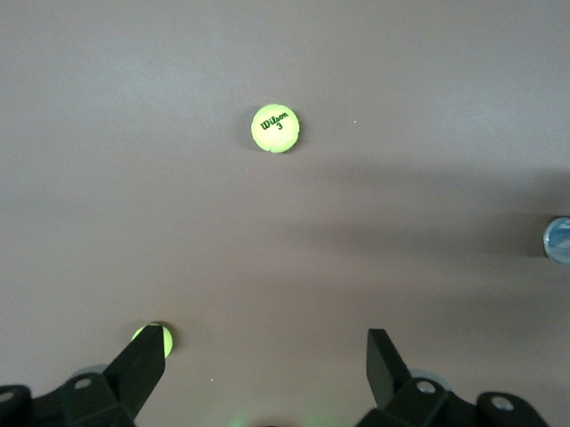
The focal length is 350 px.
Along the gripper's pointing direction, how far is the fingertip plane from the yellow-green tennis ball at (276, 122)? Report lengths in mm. 326
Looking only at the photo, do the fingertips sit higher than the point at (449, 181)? no
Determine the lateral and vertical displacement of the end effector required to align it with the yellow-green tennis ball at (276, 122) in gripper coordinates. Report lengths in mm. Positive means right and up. -6, 165
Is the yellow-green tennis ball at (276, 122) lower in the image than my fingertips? no
